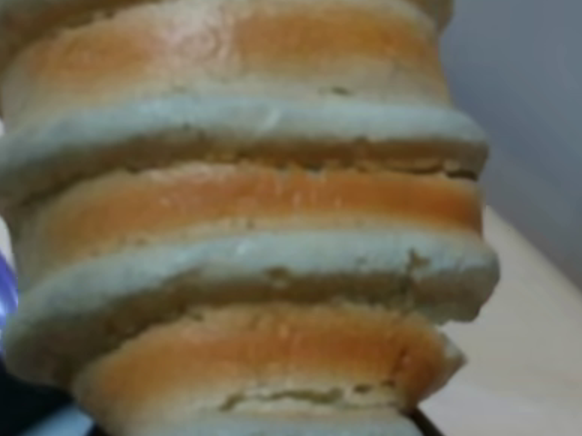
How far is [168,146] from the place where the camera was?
0.08m

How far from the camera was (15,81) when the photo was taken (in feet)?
0.31

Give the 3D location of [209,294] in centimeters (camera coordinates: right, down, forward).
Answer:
(-0.7, 0.7, 8.1)

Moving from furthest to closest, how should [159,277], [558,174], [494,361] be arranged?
1. [558,174]
2. [494,361]
3. [159,277]

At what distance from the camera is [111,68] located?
86 mm

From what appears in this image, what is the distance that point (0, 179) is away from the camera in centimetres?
9.0

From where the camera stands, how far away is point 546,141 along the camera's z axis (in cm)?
34.0

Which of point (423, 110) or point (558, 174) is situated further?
point (558, 174)

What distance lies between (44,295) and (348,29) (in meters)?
0.04

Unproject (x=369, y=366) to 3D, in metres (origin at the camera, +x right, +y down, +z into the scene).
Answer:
(0.007, 0.014, 0.085)

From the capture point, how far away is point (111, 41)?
0.283 feet

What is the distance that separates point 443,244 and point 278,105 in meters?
0.02

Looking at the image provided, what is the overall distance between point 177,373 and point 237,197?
0.02 metres

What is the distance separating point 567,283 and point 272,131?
0.825 ft

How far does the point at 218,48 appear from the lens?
0.279 ft

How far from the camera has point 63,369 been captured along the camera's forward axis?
0.290 ft

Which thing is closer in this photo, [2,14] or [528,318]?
[2,14]

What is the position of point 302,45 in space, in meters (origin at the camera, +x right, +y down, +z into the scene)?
(0.001, -0.016, 0.087)

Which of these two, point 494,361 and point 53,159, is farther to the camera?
point 494,361

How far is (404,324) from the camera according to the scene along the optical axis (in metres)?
0.09

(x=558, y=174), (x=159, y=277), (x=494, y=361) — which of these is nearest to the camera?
(x=159, y=277)
